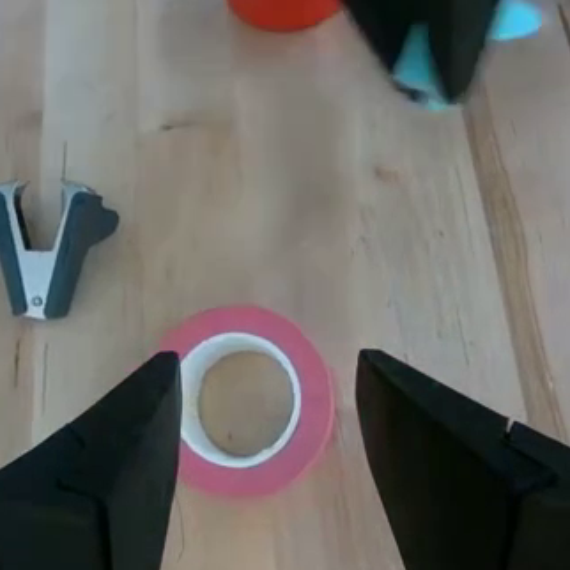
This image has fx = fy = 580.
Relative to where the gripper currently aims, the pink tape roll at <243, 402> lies 0.005 m to the left and 0.057 m down.
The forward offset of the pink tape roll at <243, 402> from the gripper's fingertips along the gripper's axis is 0.085 m.
